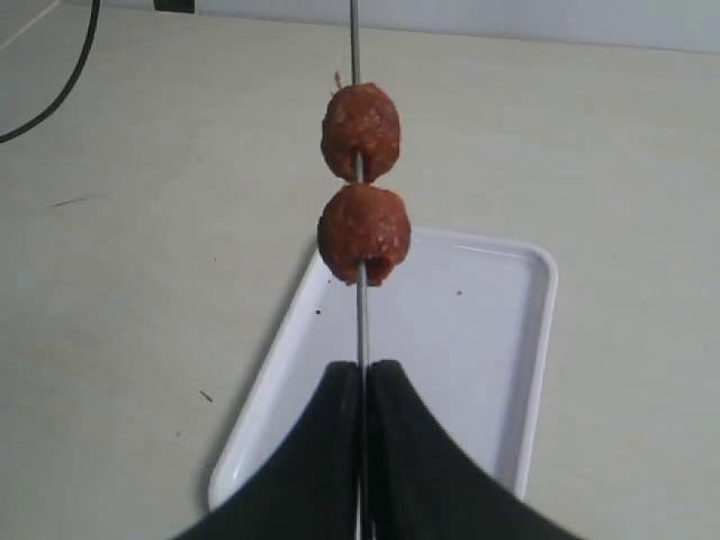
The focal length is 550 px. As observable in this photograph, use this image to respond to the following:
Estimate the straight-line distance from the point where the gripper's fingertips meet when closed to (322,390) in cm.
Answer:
2.2

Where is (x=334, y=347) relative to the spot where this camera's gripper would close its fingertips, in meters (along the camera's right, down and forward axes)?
(-0.020, 0.041, 0.298)

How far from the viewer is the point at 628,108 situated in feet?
1.703

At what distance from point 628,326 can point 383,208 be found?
13.11 inches

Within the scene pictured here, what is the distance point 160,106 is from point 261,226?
10.03 inches

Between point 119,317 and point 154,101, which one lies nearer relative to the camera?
point 119,317

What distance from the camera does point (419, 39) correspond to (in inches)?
25.63

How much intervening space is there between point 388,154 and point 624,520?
0.297m

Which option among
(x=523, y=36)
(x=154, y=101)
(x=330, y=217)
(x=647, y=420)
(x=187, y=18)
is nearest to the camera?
(x=330, y=217)

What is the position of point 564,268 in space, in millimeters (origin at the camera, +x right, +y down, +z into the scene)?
(157, 16, 427)

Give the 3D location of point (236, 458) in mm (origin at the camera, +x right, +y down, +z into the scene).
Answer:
(-82, 142, 376)

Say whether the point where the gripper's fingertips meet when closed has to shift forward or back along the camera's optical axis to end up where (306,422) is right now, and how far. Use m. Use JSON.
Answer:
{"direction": "back", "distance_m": 0.030}

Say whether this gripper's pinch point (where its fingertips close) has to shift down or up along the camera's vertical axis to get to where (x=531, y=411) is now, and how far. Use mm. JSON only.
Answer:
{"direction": "down", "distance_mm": 71}

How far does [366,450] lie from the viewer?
106mm

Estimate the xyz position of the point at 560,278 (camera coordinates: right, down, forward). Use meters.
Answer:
(0.153, 0.023, 0.421)

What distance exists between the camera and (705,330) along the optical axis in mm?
377

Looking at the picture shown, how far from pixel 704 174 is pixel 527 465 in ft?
0.942

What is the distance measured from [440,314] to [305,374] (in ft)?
0.362

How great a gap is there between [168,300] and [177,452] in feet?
0.443

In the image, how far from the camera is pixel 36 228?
0.565 meters

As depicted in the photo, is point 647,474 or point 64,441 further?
point 64,441

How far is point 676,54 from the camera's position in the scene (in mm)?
552

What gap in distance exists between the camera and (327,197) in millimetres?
520

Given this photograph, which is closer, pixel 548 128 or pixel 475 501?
pixel 475 501

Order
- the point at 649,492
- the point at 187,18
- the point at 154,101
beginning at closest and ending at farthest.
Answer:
the point at 649,492
the point at 154,101
the point at 187,18

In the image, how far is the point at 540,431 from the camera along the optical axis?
35.5cm

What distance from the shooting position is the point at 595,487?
330mm
